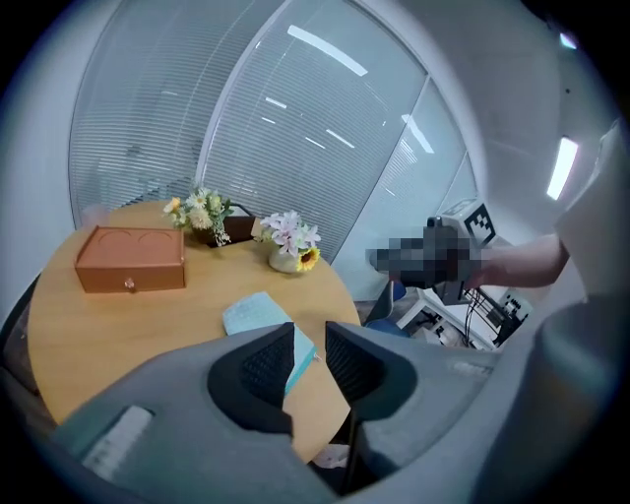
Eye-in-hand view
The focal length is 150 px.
the point at (296, 306) camera depth (inches):
15.9
the point at (220, 228)–the point at (259, 152) distance (inches):
23.5
closest to lens, the point at (220, 228) or the point at (322, 217):
point at (220, 228)
the point at (200, 153) z distance from camera (inches):
23.1
camera-to-point at (348, 217) distance (inches):
45.1
the point at (259, 152) depth estimate (inches):
28.0
spatial distance the point at (200, 153) to the point at (322, 217) (inches):
34.0
